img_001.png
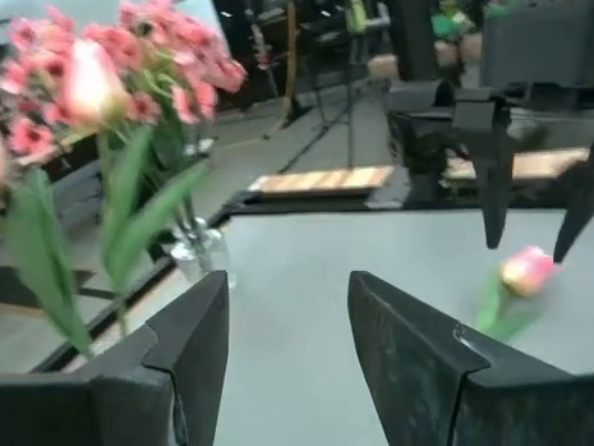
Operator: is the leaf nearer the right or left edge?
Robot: left
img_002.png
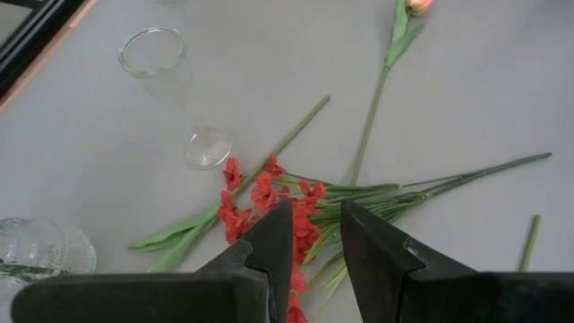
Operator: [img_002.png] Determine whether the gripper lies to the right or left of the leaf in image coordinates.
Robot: left
